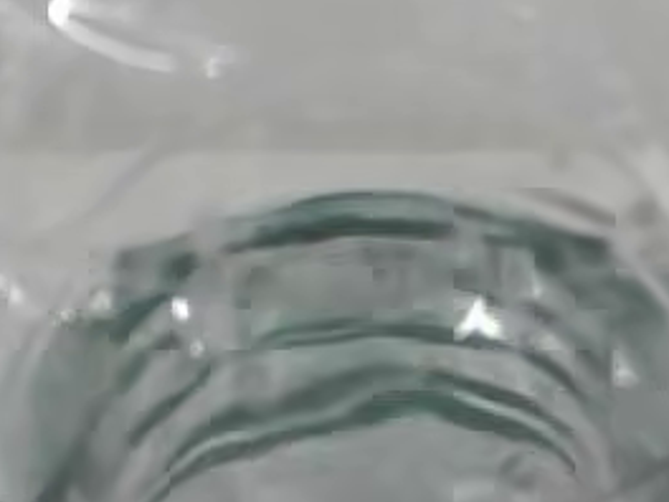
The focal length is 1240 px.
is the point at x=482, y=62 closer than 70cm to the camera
yes

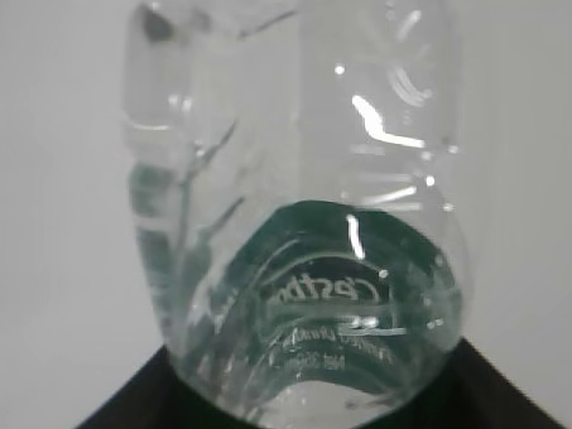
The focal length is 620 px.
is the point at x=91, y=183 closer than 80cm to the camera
yes

